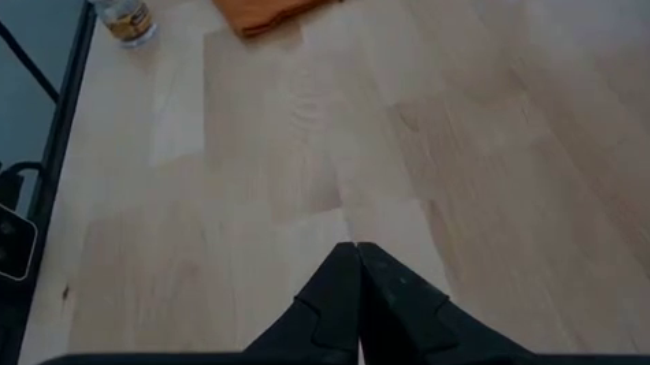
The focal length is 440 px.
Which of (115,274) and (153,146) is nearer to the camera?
(115,274)

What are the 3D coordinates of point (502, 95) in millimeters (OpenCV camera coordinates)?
(114, -56, 286)

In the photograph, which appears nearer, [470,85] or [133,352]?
[133,352]

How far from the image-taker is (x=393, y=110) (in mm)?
299

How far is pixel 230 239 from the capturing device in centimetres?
26.8

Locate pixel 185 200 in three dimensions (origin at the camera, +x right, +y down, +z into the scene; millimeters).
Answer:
(-93, 12, 293)

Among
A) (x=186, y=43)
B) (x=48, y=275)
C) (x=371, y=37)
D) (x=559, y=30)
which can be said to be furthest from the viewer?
(x=186, y=43)

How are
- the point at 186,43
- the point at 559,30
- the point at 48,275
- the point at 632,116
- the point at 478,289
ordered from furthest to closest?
the point at 186,43, the point at 559,30, the point at 48,275, the point at 632,116, the point at 478,289

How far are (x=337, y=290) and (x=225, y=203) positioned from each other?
0.22 m

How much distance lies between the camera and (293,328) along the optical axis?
64mm

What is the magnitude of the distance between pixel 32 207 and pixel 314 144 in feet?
0.69

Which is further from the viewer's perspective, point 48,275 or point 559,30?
point 559,30

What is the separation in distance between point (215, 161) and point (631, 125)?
0.842 ft

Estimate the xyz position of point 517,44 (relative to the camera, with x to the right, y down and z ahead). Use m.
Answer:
(0.133, -0.095, 0.308)

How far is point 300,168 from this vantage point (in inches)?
11.31

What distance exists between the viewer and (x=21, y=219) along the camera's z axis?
281mm

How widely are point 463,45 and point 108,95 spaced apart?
0.29 m

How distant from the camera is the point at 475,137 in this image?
27.2 cm

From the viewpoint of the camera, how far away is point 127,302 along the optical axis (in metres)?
0.26

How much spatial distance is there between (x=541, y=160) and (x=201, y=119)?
0.765 ft

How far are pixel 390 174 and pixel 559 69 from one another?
132 mm

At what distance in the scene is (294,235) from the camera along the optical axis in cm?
26.1

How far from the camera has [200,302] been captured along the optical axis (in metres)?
0.25
